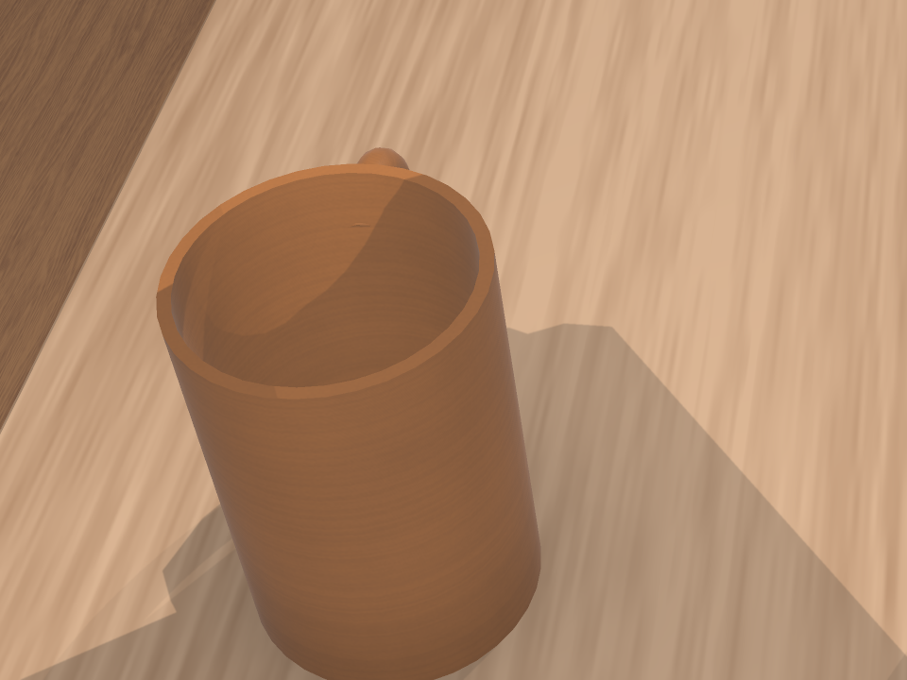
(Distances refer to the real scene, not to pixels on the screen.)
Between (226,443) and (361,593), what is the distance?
0.153 feet

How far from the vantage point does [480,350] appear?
14.01 inches

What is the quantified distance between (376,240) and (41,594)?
0.404 feet

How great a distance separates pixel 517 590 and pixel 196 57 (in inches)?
9.97

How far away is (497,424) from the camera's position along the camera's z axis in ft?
1.222

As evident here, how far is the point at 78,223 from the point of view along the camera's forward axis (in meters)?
1.693

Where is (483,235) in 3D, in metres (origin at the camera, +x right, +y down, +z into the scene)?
(0.006, -0.021, 0.365)

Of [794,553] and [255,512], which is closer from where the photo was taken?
[255,512]

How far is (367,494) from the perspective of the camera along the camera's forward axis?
0.359m

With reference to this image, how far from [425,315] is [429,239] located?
26 millimetres

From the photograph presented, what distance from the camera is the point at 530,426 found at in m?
0.455

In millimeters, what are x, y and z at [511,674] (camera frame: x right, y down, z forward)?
(13, 74, 403)

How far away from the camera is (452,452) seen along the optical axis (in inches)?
14.26

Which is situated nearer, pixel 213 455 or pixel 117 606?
pixel 213 455

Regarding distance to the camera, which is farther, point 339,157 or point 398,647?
point 339,157

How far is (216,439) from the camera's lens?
362 millimetres

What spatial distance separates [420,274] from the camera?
40.0 centimetres
